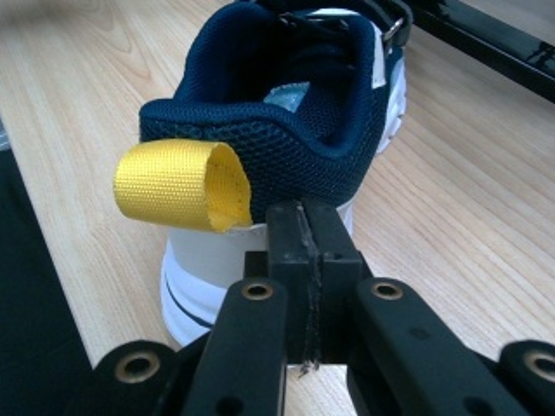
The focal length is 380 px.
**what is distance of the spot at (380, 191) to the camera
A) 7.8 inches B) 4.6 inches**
A)

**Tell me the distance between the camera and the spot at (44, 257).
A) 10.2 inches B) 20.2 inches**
A)

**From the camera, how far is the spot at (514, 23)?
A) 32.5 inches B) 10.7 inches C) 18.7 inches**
B)

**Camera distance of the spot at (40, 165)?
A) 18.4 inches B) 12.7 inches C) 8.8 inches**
C)

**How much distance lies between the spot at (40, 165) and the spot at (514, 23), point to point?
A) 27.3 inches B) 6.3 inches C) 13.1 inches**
C)

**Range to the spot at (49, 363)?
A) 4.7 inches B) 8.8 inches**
B)

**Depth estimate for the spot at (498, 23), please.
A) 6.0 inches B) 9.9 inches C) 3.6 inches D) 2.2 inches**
B)

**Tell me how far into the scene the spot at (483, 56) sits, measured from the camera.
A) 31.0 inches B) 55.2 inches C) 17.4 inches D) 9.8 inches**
D)

